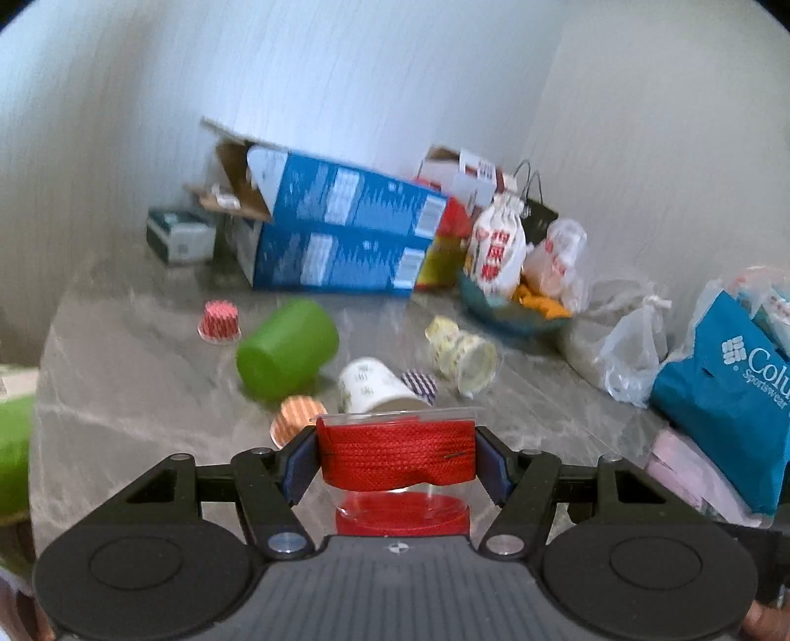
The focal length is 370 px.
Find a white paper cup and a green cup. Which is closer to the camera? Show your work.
White paper cup: pixel (369, 386), depth ≈ 28.8 cm
Green cup: pixel (297, 339), depth ≈ 31.8 cm
Compare the depths: 28.8 < 31.8
Closer: white paper cup
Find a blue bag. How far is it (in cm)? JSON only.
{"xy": [695, 386], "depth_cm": 49.7}
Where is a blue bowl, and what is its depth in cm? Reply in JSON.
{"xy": [500, 314], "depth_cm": 62.4}
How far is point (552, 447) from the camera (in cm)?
39.1
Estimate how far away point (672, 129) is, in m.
0.67
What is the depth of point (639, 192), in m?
0.80
